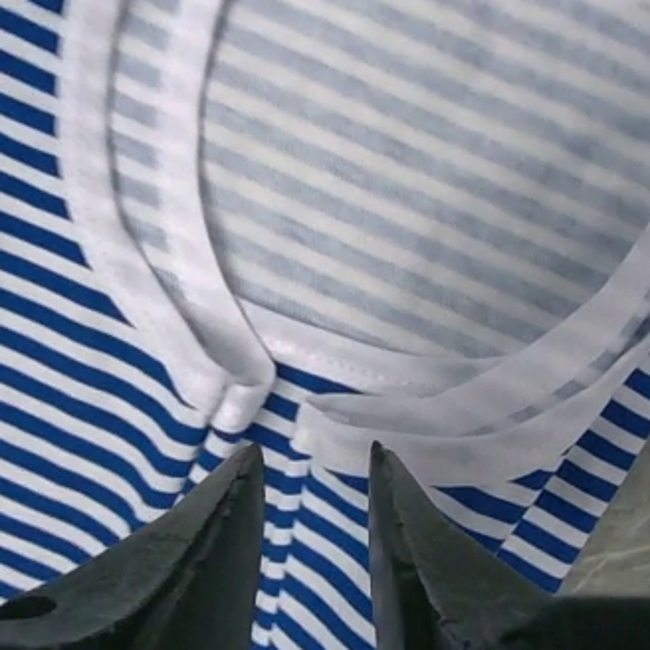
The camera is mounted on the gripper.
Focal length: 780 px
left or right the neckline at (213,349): left
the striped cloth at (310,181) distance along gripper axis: 8 cm
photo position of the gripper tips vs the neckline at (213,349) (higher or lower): lower
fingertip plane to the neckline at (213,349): 6 cm
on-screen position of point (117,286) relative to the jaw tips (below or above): above
